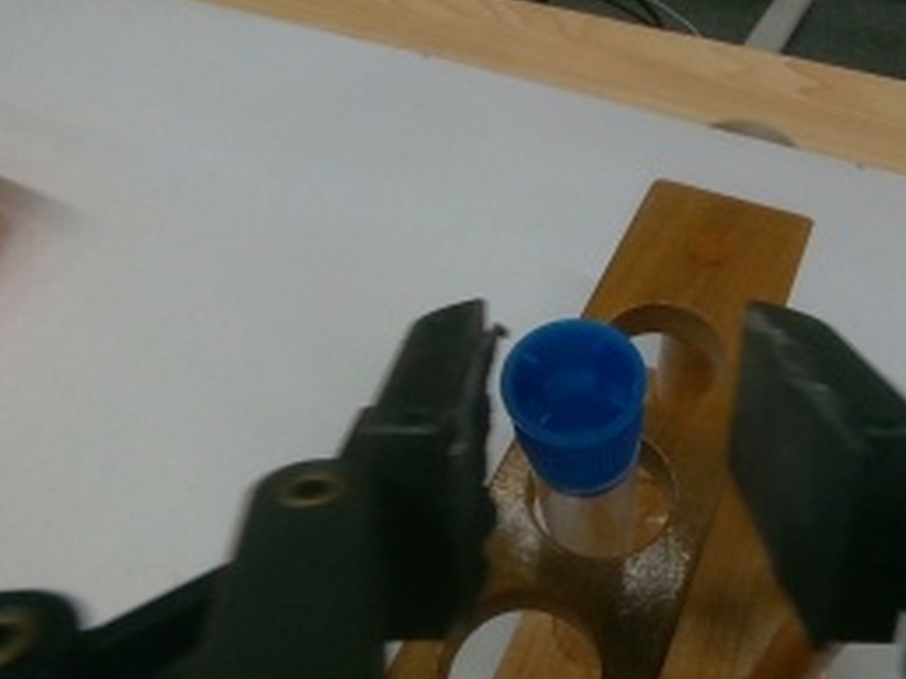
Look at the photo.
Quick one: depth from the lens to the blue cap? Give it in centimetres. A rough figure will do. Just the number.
8
